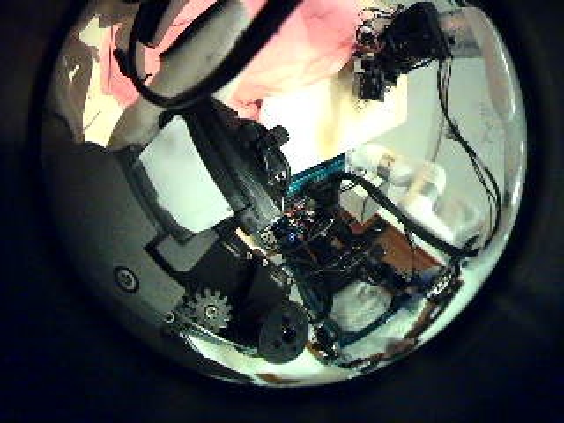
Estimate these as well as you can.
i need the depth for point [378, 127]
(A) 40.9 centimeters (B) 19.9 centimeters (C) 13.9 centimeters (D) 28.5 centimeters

(A)

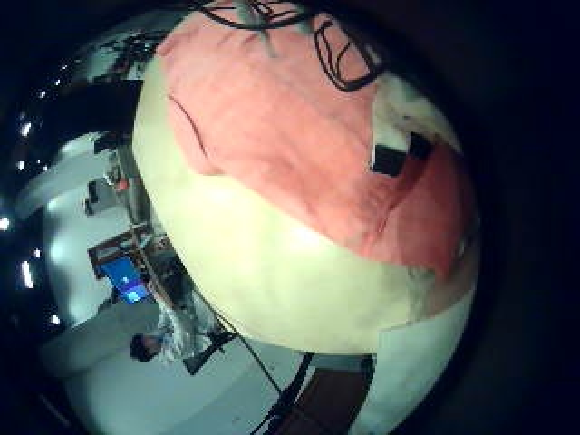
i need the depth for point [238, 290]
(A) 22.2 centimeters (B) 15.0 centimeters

(A)

